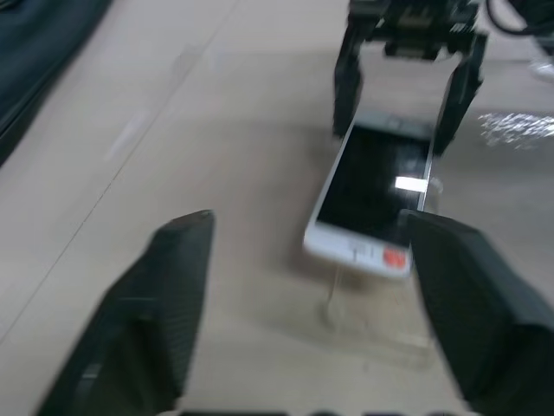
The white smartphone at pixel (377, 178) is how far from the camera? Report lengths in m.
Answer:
It's about 0.206 m away.
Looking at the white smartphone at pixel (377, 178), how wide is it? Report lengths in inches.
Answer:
Just about 2.2 in.
